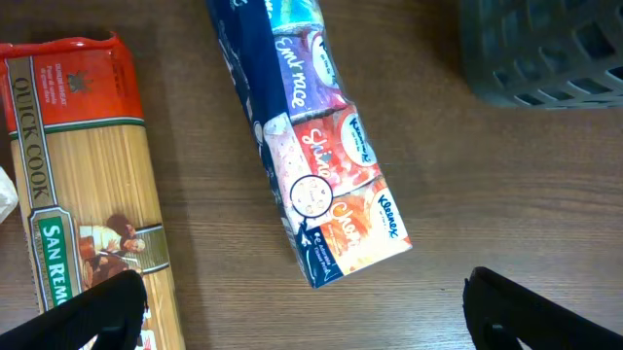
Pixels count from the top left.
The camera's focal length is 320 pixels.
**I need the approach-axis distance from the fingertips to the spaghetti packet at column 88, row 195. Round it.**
11 cm

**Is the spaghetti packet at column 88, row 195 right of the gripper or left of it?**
Left

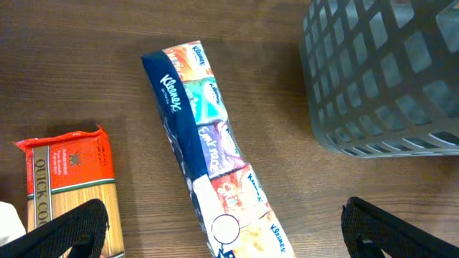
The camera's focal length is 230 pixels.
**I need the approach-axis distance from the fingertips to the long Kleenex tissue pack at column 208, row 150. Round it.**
13 cm

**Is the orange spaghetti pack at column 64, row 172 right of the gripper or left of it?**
Left

